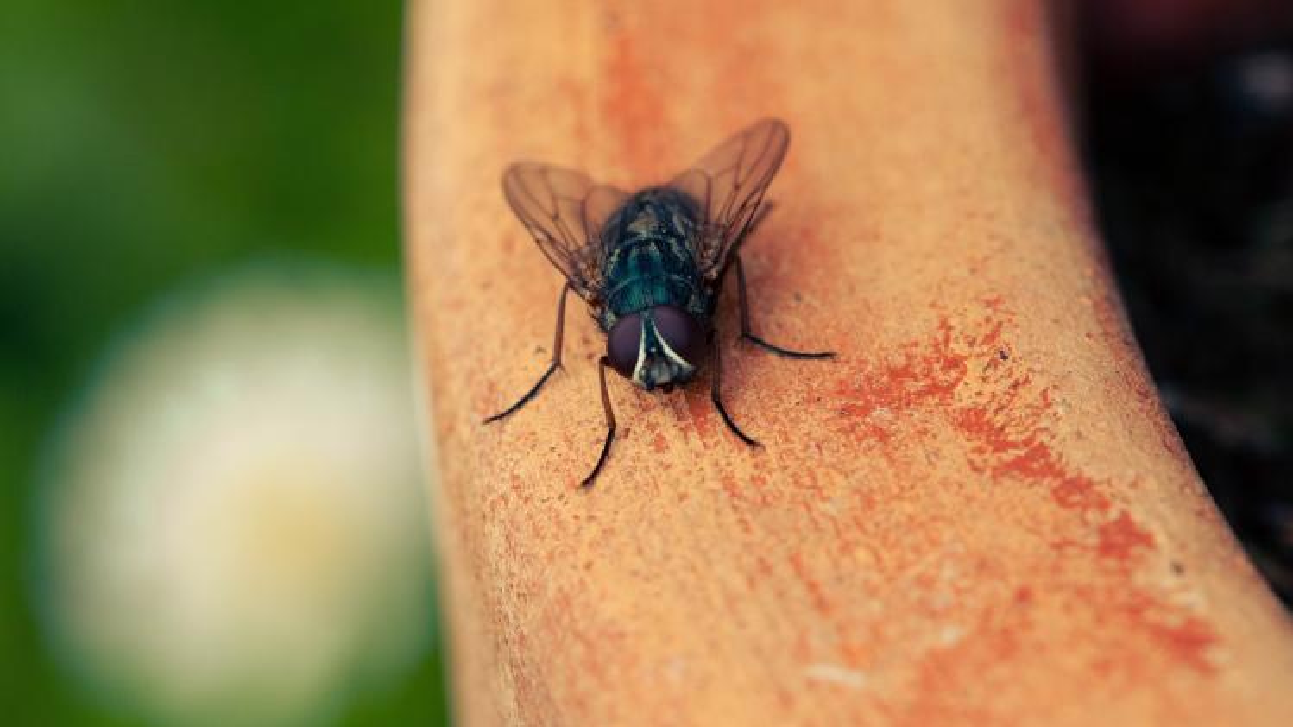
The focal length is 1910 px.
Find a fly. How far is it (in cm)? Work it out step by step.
Pixel: (651, 261)
Edges: (586, 486), (765, 120)
Size in the image = √((765 - 586)² + (486 - 120)²) = 407 px
Real size ≈ 1.2 cm
Depth = focal length × real size / size in the image = 1910 × 1.2 / 407 = 5.6 cm
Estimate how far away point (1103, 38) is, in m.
0.07
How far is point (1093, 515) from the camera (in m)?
0.04
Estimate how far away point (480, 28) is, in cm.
5.9
